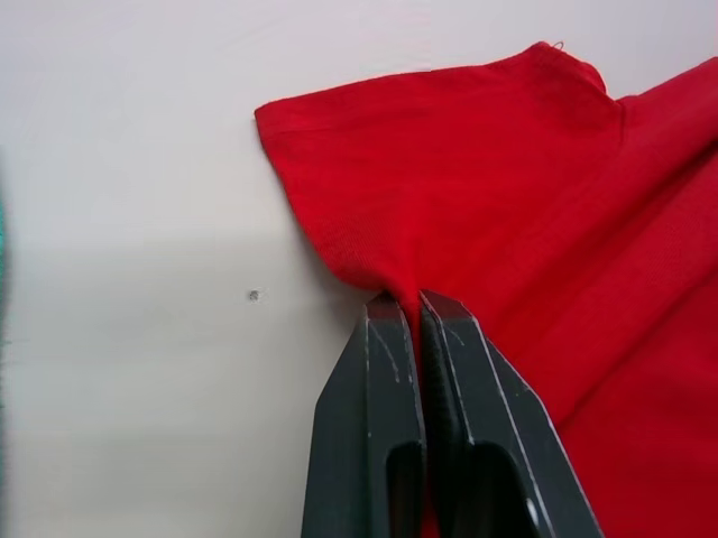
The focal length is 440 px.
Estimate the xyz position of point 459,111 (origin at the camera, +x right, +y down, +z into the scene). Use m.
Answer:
(0.032, -0.050, 0.141)

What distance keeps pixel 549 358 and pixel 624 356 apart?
18 mm

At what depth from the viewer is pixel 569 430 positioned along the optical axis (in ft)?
0.297

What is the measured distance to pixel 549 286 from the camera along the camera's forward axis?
10.4cm

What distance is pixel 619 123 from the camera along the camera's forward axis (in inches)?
5.38

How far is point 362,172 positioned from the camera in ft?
0.410

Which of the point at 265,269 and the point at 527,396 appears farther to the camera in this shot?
the point at 265,269

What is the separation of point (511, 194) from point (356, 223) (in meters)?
0.046

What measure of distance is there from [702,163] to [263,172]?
0.132 metres

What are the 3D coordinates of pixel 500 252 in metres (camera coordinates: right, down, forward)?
(0.035, -0.004, 0.108)

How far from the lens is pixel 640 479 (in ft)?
0.283

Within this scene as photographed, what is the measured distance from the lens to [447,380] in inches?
2.57

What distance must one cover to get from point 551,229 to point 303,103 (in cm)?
8.2

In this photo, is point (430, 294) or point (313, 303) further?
point (313, 303)

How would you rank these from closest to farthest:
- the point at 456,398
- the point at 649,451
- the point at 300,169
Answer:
the point at 456,398
the point at 649,451
the point at 300,169

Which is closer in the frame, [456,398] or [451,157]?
[456,398]

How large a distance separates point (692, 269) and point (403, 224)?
0.072m

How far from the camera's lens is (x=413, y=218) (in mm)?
110

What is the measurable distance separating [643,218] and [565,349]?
52 millimetres

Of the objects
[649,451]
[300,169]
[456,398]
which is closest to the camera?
[456,398]

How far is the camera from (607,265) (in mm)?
108

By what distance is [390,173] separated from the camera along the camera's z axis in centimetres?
12.5

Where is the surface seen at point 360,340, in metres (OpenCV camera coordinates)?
(0.000, 0.012, 0.071)
